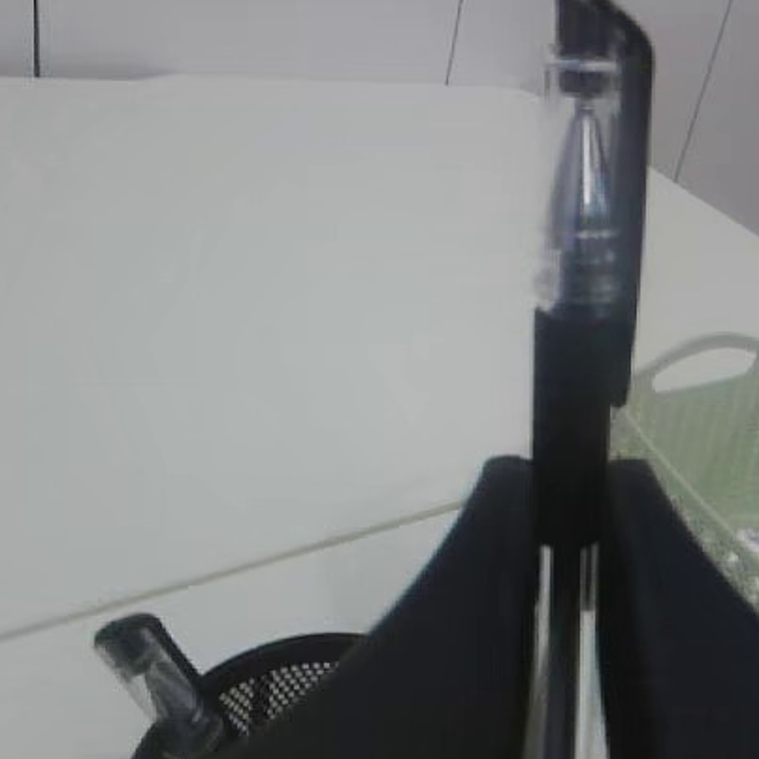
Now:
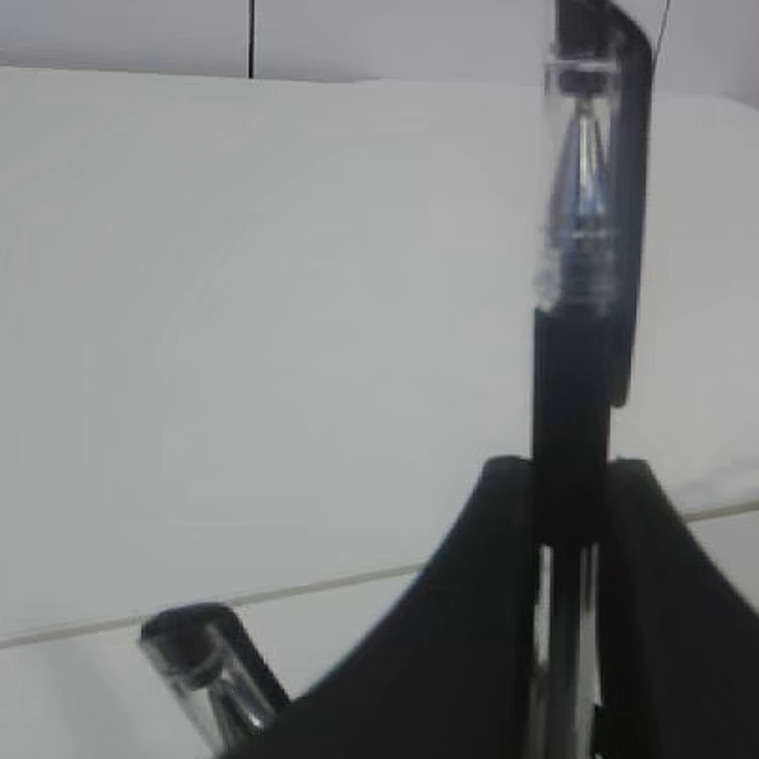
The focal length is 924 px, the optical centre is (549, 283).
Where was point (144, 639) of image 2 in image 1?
[97, 644]
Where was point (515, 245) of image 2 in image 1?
[326, 249]
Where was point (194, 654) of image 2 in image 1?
[134, 651]
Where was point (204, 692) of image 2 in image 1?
[142, 679]
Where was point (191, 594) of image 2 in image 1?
[50, 604]
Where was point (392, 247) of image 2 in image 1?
[207, 256]
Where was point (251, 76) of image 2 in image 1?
[35, 70]
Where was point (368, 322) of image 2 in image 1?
[190, 335]
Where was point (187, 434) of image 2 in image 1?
[25, 456]
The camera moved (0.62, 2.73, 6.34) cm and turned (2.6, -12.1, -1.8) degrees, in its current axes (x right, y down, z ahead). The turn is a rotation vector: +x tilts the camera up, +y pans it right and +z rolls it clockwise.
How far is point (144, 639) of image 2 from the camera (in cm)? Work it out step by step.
Match in image 1: (97, 644)
Lens distortion: small
With the camera's turn undone = (97, 644) rotated by (-2.6, 12.1, 1.8) degrees = (303, 653)
Disparity in x = 303 - 144 = 159 px
Pixels from centre = 303 - 549 = -246 px
Depth = (focal length × move right - pixels from centre × move ahead) / disparity = (924 × 0.62 - (-246) × 6.34) / 159 = (572.88 - (-1559.64)) / 159 = 2132.52 / 159 = 13.4 cm
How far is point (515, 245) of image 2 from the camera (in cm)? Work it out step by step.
Match in image 1: (326, 249)
Lens distortion: small
With the camera's turn undone = (326, 249) rotated by (-2.6, 12.1, 1.8) degrees = (526, 288)
Disparity in y = 288 - 245 = 43 px
Pixels from centre = 288 - 283 = 5 px
Depth = (focal length × move down - pixels from centre × move ahead) / disparity = (924 × 2.73 - 5 × 6.34) / 43 = (2522.52 - 31.7) / 43 = 2490.82 / 43 = 57.9 cm
